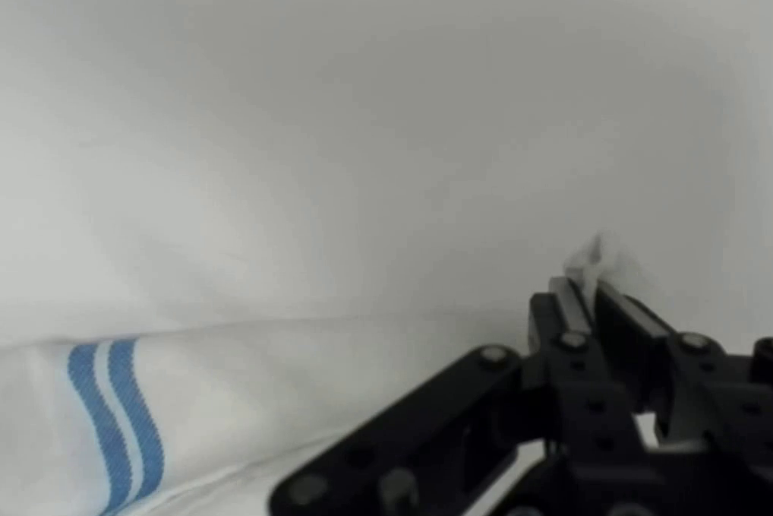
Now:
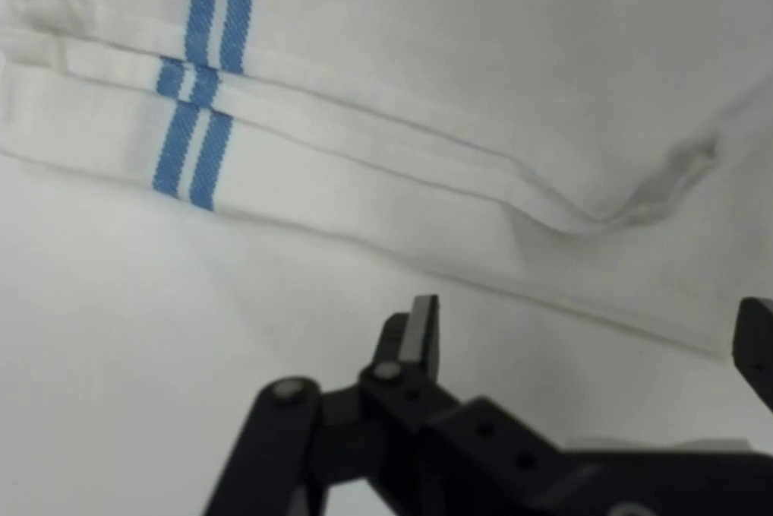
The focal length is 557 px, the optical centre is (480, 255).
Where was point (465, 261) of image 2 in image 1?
out of view
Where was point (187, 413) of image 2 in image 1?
out of view
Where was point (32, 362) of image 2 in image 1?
out of view
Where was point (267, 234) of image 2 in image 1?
out of view
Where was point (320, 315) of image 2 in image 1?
out of view
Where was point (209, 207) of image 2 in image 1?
out of view
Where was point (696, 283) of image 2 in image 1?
out of view
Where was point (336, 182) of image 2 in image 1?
out of view
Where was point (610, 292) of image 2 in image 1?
out of view
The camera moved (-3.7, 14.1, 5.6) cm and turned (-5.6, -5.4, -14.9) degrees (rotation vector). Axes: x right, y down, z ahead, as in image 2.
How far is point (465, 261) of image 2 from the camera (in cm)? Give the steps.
Same point in image 1: out of view, so can't triangulate
Estimated depth ≈ 25.1 cm
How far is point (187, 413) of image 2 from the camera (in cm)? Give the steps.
Same point in image 1: out of view, so can't triangulate
Estimated depth ≈ 29.7 cm
